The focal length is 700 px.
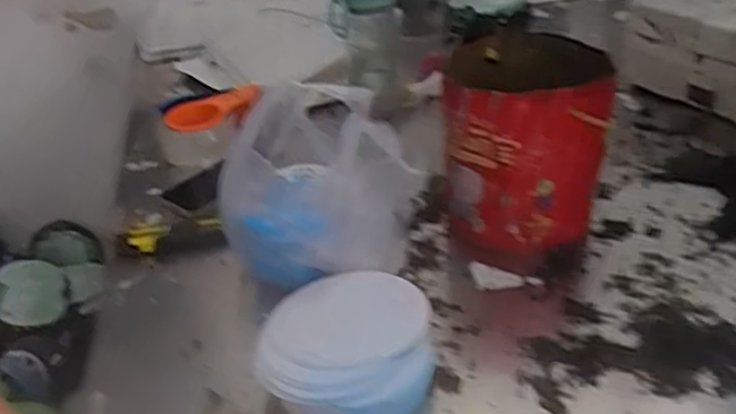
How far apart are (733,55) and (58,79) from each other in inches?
51.45

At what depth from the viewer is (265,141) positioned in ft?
2.396

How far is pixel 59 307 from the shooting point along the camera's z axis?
4.890 ft

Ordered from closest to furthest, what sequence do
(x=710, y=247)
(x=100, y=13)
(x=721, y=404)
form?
1. (x=721, y=404)
2. (x=710, y=247)
3. (x=100, y=13)

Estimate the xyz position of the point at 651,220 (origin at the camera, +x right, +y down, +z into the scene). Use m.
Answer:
(0.309, 0.014, 0.761)

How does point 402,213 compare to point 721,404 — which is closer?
point 721,404

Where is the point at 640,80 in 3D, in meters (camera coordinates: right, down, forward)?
(0.437, -0.203, 1.118)

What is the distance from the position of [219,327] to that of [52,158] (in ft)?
3.625

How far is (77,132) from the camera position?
155.4 centimetres

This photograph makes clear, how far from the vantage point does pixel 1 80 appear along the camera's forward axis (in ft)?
5.044

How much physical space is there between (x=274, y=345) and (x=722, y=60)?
70.5 cm

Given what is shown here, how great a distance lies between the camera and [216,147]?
2.967 feet

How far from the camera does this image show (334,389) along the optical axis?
53.9 centimetres

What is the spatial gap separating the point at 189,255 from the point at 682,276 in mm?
504

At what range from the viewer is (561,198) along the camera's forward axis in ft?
2.267

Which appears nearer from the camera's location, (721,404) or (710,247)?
(721,404)

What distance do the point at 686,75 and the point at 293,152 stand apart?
623mm

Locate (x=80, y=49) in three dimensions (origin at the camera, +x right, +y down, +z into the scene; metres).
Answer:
(-0.613, -0.337, 1.493)

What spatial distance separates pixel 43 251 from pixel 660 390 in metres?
1.483

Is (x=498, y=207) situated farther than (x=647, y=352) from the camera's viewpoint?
Yes

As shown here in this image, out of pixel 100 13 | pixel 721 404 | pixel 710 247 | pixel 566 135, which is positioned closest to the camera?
pixel 721 404

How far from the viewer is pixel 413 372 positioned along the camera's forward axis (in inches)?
22.37

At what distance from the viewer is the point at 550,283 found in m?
0.680
